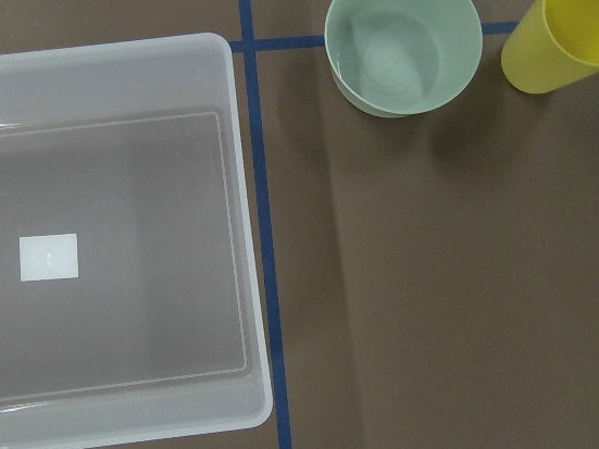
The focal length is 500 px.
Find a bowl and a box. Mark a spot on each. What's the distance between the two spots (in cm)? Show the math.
Bowl: pixel (404, 44), depth ≈ 42.8 cm
Box: pixel (138, 335), depth ≈ 40.0 cm
Gap across the image ≈ 32.6 cm
Depth gap = 42.8 - 40.0 = 2.8 cm
Total distance = √(gap across the image² + depth gap²) = √(32.6² + 2.8²) = 32.7 cm
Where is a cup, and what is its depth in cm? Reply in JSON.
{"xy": [562, 29], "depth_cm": 41.9}
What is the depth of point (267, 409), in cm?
30.5
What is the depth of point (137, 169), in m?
0.41
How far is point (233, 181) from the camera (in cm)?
41.3
